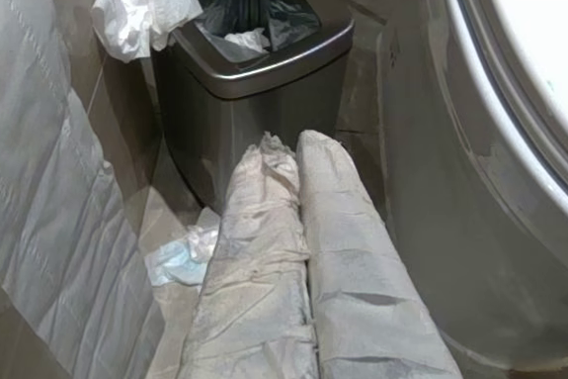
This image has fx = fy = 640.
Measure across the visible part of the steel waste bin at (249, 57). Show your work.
Actual size ≈ 22.1 cm
Edge pixels: (156, 82), (355, 29)
Size in pixels = √((355 - 156)² + (82 - 29)²) = 206 px
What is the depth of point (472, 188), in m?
0.486
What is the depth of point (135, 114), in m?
0.758
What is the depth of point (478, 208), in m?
0.487
